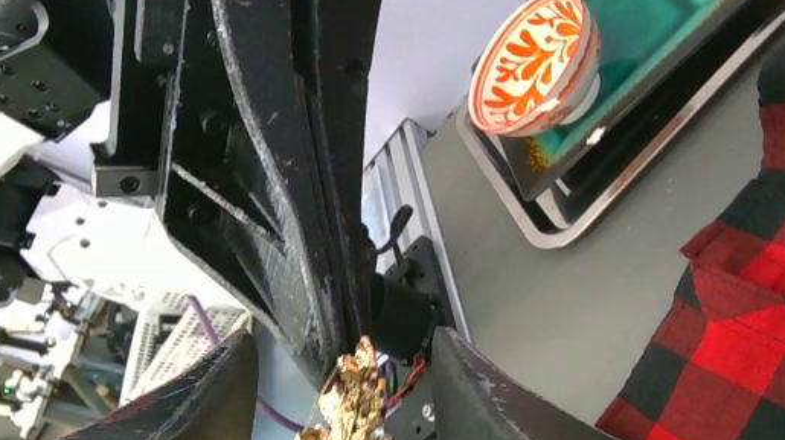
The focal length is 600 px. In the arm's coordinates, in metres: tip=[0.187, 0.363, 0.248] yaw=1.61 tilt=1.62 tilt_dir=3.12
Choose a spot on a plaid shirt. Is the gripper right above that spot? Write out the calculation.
Plaid shirt: pixel (736, 381)
Going straight down, the gripper lands at: (344, 337)
Offset right in the picture ≈ 0.009 m
Offset up in the picture ≈ 0.069 m (measured in the arm's xy plane; from this camera angle, the point appears below the landing spot)
Picture right, in the arm's axes = (cos(yaw), sin(yaw)) = (cos(1.61), sin(1.61)) = (-0.039, 0.999)
Picture up, in the arm's axes = (-sin(yaw), cos(yaw)) = (-0.999, -0.039)
Move = offset right * picture right + offset up * picture up = 0.009 * (-0.039, 0.999) + 0.069 * (-0.999, -0.039) = (-0.069, 0.006) m
Target = tip + move = (0.187, 0.363) + (-0.069, 0.006) = (0.118, 0.369) m
Distance to move = sqrt((-0.069)^2 + 0.006^2) = 0.069 m
Lined up (within 0.02 m)? 0.069 >= 0.02, so no
